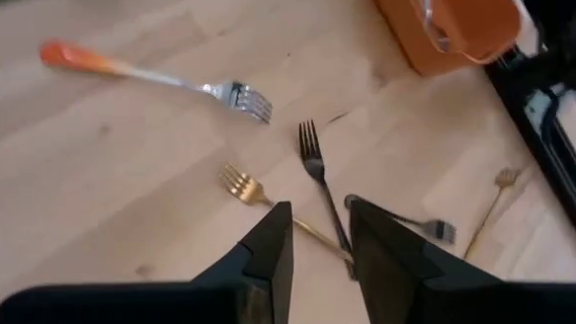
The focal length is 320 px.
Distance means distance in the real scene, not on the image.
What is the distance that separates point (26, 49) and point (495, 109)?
0.595 m

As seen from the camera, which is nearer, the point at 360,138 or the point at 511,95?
the point at 360,138

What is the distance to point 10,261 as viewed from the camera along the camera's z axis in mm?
227

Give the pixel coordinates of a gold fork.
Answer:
(268, 202)

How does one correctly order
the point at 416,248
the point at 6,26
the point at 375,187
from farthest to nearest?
the point at 375,187 → the point at 6,26 → the point at 416,248

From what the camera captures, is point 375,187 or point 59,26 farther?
point 375,187

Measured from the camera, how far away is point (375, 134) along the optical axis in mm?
391

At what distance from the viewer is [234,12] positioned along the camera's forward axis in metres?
0.342

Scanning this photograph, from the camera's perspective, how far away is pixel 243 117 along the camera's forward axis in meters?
0.323

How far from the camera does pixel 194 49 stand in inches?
12.40

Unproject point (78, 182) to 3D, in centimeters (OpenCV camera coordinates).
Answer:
(-16.7, 1.6, 25.3)

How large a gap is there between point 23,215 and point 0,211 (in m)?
0.014

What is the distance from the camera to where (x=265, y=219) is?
0.282ft

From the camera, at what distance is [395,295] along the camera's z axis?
2.63 inches

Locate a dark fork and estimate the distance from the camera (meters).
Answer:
[324,187], 0.346 meters

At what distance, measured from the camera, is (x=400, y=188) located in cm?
39.2

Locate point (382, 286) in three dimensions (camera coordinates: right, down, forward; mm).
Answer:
(22, 29, 73)

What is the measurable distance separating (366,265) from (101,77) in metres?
0.282

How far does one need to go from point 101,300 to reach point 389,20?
1.548 ft
